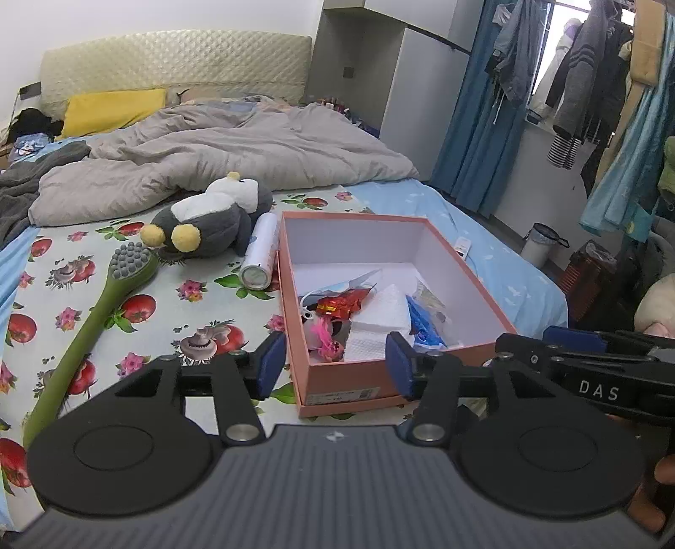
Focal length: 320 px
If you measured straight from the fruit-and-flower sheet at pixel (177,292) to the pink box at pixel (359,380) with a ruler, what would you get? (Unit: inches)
14 in
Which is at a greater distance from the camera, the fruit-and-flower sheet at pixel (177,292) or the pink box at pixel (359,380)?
the fruit-and-flower sheet
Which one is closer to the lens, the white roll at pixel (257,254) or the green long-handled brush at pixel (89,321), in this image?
the green long-handled brush
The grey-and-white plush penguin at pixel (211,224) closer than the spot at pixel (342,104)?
yes
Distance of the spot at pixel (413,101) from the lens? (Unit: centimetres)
202 cm
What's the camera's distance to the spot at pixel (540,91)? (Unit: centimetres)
129 cm
